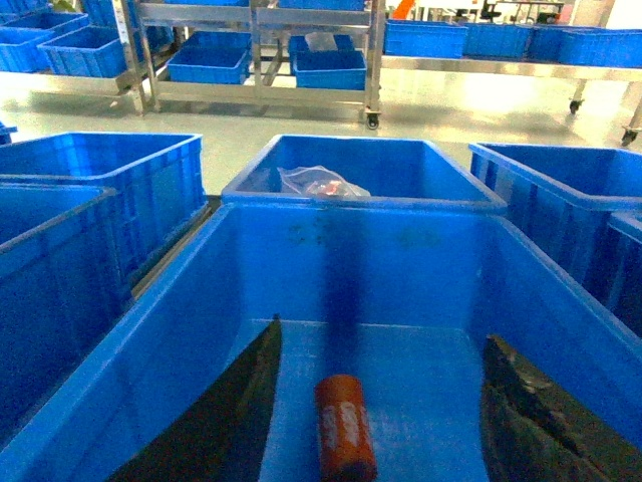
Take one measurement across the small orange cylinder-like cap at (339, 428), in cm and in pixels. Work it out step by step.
Actual span ≈ 4.2 cm
Edge pixels: (319, 430), (369, 427)
Apparent span = √((369 - 319)² + (430 - 427)²) = 50 px
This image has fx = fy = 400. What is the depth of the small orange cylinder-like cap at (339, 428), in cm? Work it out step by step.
Distance from the camera = focal length × actual span / apparent span = 400 × 4.2 / 50 = 33.6 cm
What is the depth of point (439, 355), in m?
0.468
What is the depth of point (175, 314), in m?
0.294
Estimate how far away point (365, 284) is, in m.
0.495
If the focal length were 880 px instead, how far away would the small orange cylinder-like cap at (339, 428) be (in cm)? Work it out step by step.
Distance from the camera = focal length × actual span / apparent span = 880 × 4.2 / 50 = 73.9 cm
